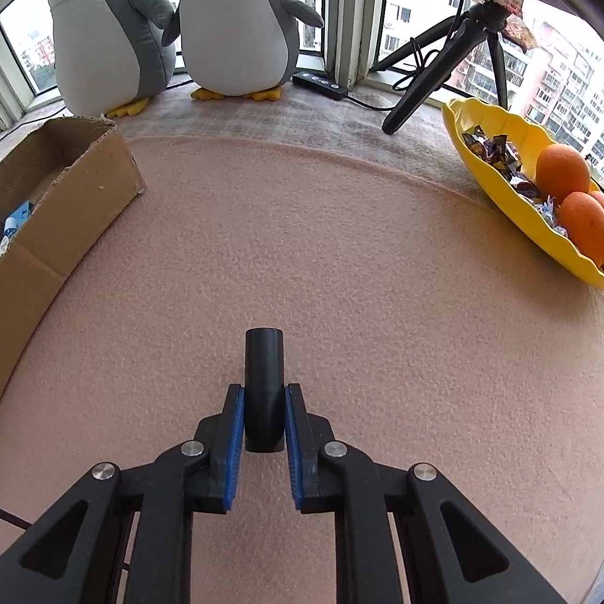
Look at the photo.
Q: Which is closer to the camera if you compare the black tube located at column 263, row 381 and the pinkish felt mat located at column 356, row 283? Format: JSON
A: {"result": "black tube"}
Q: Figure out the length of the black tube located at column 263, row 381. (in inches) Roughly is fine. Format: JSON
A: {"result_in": 2}
